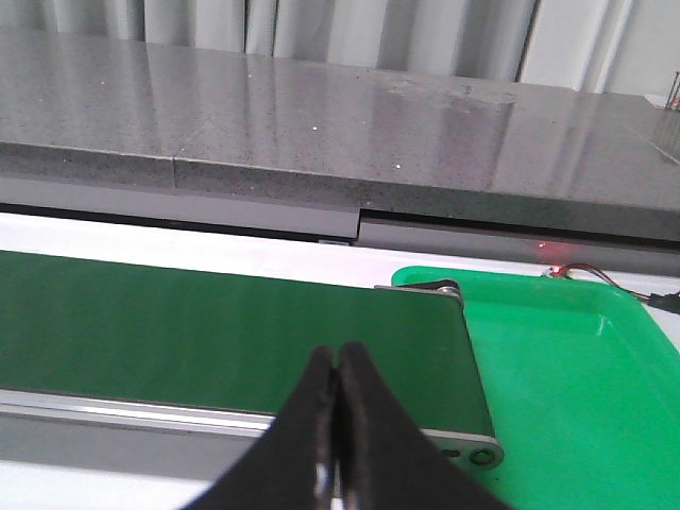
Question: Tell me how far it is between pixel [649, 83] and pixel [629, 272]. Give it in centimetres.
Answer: Approx. 69.5 cm

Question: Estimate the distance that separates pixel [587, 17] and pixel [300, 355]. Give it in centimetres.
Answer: Approx. 103.9 cm

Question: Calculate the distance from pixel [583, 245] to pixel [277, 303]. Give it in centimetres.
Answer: Approx. 41.3 cm

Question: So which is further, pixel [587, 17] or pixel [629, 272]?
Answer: Pixel [587, 17]

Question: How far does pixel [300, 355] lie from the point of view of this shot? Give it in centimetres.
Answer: Approx. 38.1 cm

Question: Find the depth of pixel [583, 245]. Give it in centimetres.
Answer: Approx. 64.4 cm

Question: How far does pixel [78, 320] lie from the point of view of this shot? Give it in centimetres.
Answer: Approx. 38.9 cm

